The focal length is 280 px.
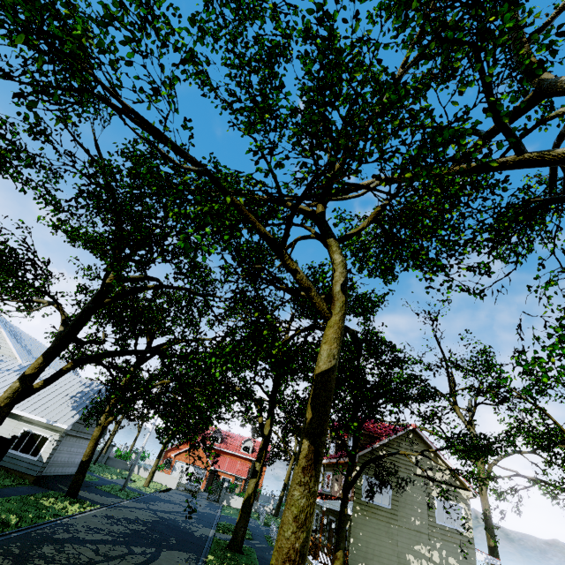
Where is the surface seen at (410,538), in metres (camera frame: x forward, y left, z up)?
(17.67, -8.04, -16.04)

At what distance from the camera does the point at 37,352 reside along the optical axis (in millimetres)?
28188

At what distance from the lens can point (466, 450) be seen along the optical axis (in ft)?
45.4

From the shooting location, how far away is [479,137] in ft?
50.9

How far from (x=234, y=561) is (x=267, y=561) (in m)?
2.91

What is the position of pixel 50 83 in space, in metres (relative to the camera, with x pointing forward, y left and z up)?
(8.13, 6.67, 5.73)

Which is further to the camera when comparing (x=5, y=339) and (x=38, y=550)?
(x=5, y=339)

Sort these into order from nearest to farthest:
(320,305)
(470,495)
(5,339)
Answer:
(320,305) → (470,495) → (5,339)

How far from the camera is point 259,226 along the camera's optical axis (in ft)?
30.7

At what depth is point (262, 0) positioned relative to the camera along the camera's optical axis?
332 inches

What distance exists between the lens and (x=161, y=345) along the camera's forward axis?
23.5 meters

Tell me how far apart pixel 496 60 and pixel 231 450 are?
58345mm

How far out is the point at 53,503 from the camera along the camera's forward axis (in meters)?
14.8

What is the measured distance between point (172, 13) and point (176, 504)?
34.3m

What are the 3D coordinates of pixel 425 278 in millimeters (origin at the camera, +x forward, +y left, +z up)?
(11055, -5614, 155)

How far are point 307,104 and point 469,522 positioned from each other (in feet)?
85.4

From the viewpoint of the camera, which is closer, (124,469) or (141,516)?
(141,516)

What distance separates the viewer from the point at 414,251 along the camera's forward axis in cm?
1050

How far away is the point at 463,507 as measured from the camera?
19.0 meters

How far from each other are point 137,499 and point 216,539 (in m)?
9.64

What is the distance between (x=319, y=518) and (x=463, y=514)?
11113 mm

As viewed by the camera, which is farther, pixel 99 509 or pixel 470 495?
pixel 470 495

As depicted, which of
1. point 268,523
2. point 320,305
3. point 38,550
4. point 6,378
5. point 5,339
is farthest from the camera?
point 268,523
